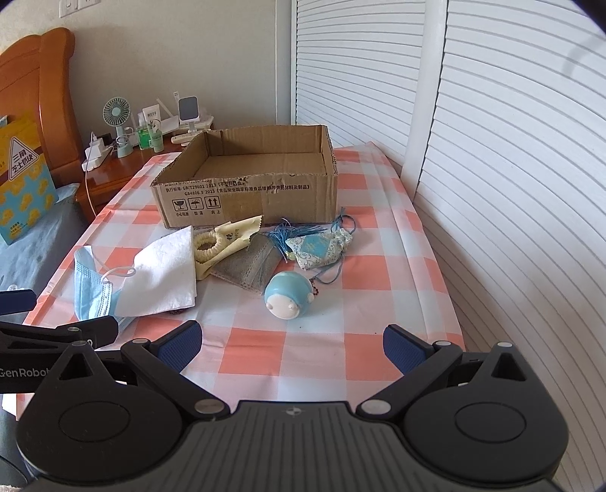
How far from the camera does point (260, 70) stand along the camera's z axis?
944mm

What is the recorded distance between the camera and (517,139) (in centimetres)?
25.4

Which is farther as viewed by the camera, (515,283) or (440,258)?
(440,258)

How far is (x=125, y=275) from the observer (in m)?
0.329

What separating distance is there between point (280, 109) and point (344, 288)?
3.371 feet

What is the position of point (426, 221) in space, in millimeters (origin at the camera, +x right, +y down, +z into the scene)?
(255, -73, 491)

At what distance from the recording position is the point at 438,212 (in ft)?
1.485

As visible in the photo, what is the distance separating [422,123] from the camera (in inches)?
16.35

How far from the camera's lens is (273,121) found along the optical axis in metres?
1.121

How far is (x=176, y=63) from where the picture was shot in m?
0.811

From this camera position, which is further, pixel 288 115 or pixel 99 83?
pixel 288 115

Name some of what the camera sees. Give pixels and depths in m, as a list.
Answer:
- box (250, 182): 0.340 m
- toy (290, 295): 0.257 m

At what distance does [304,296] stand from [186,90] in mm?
1038

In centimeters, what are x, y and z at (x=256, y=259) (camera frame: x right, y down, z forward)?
(-4.2, -0.1, 32.6)

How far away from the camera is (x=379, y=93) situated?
55.1cm

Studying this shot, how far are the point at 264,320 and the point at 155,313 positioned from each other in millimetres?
124

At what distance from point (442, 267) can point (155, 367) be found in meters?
0.517

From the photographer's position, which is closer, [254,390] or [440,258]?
[254,390]
